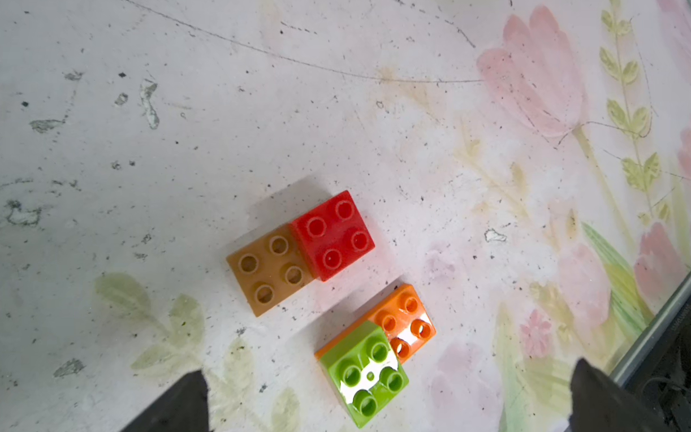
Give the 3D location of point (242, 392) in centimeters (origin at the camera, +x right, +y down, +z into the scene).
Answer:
(-4.9, 8.0, 20.4)

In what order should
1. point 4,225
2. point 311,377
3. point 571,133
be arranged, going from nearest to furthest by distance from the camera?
point 4,225 < point 311,377 < point 571,133

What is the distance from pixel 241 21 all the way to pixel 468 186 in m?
0.169

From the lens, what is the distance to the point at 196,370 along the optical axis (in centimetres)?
19.8

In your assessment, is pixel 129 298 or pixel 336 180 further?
pixel 336 180

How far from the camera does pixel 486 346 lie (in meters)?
0.248

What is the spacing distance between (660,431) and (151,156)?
210 mm

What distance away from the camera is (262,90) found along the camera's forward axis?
21.4cm

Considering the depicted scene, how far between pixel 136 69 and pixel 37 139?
0.164ft

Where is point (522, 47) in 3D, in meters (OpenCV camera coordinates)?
(0.139, -0.124, 0.274)

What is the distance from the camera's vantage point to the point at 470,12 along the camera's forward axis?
261 millimetres

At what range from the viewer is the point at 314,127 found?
22.2cm

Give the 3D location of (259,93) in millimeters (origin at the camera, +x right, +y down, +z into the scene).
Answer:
(-46, -64, 214)

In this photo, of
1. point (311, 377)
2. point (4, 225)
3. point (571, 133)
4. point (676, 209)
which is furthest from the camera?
point (676, 209)

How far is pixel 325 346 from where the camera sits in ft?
0.710

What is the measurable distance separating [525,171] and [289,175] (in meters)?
0.172

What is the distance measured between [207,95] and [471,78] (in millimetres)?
174

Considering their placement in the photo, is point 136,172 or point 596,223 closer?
point 136,172

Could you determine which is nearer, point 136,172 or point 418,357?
point 136,172

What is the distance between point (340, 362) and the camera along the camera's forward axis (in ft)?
0.622

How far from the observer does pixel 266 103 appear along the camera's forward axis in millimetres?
214

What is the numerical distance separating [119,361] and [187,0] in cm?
16.8

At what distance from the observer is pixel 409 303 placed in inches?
8.77
